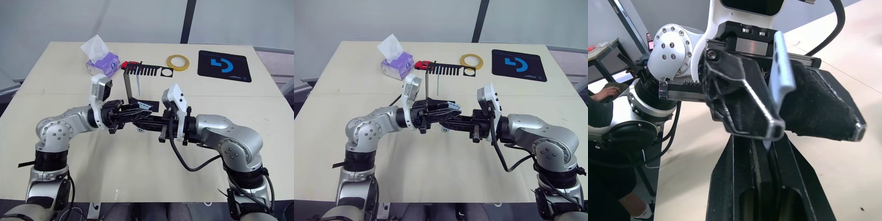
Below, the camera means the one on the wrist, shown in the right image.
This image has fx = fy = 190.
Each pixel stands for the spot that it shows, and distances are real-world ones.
The distance of the point at <675, 123> from the point at <729, 119> is about 0.246 metres.
The range from the camera to the point at <675, 123> is 0.292 metres.
The camera sees the point at <768, 35> at a depth of 0.116 metres.
Relative to the camera, the point at <783, 46> sits at a depth of 0.064 metres.
The z-distance from the camera to the point at <721, 11> is 0.121 metres.
As the crow flies, the point at <783, 46> to the point at <831, 124> is 0.032 metres.
Taking depth into account, the point at <768, 35> and the point at <721, 11> are 0.035 metres apart.
